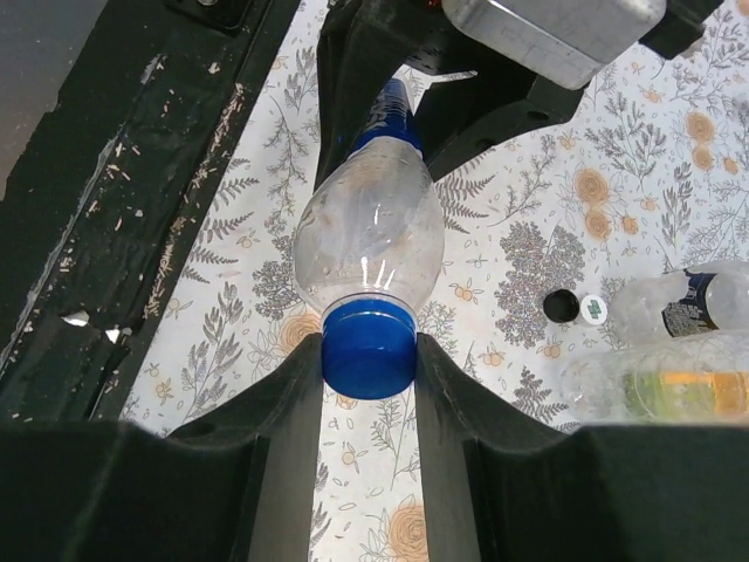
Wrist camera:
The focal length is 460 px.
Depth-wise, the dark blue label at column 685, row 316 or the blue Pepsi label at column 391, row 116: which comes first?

the blue Pepsi label

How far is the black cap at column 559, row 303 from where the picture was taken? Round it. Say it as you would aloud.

forty-two centimetres

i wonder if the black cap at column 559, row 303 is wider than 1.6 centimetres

yep

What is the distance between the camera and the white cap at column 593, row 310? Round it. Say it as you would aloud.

forty-two centimetres

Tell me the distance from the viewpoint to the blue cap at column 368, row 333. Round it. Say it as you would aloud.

fourteen centimetres

